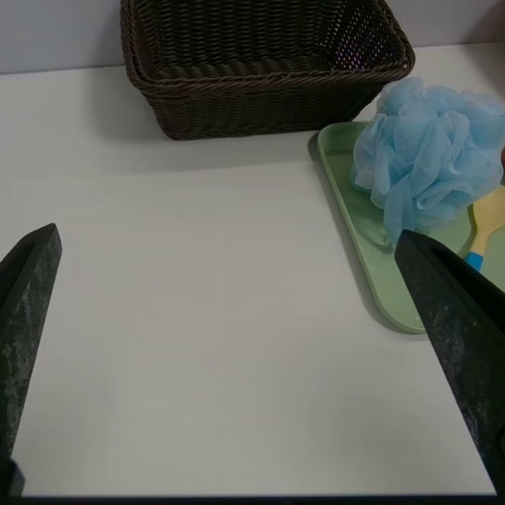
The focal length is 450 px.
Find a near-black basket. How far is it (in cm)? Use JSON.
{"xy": [318, 58], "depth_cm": 59.2}
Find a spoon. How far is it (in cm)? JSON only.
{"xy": [496, 207], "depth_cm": 45.6}
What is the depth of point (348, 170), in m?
0.494
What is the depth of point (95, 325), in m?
0.398
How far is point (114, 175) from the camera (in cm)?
49.8
